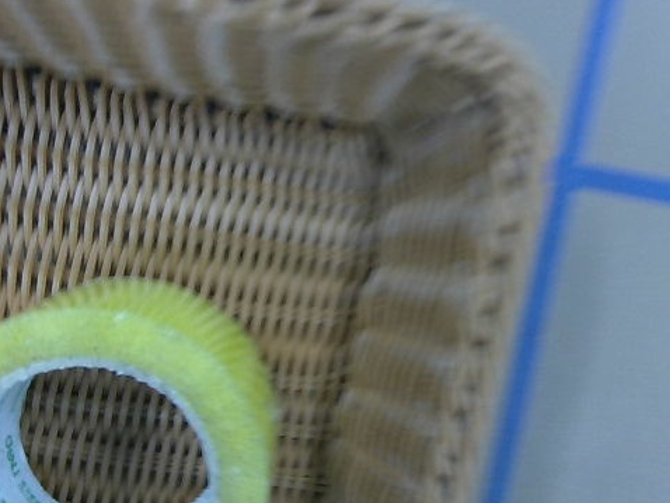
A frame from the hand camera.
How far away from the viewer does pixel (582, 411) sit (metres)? 0.318 m
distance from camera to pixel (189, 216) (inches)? 10.8 in
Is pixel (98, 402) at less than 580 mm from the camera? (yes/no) yes
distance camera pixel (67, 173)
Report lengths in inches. 10.7 in
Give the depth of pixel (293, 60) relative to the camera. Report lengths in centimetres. 22.5 cm
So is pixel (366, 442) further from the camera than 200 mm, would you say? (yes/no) yes
